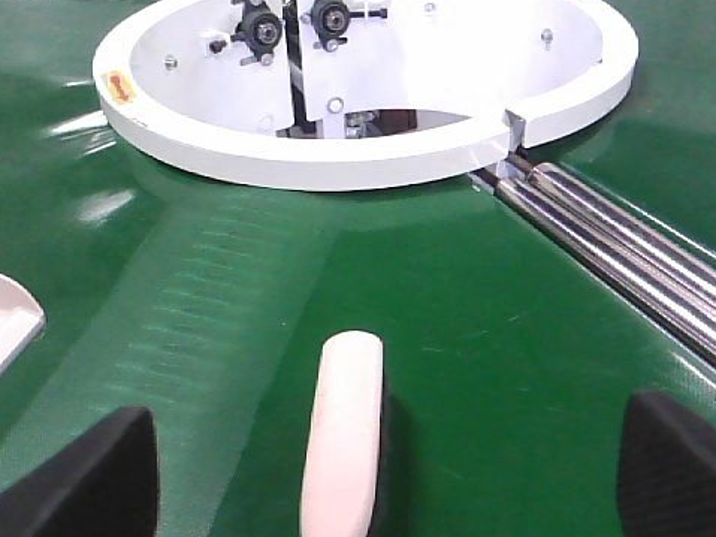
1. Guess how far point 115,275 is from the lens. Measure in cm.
roughly 59.7 cm
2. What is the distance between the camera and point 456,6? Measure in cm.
roughly 112.5 cm
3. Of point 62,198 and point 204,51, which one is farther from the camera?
point 204,51
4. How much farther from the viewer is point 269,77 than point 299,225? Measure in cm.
roughly 48.7 cm
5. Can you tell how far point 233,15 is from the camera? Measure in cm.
roughly 105.1 cm
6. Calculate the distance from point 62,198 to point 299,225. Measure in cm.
roughly 22.7 cm
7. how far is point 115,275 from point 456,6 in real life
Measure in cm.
roughly 74.9 cm
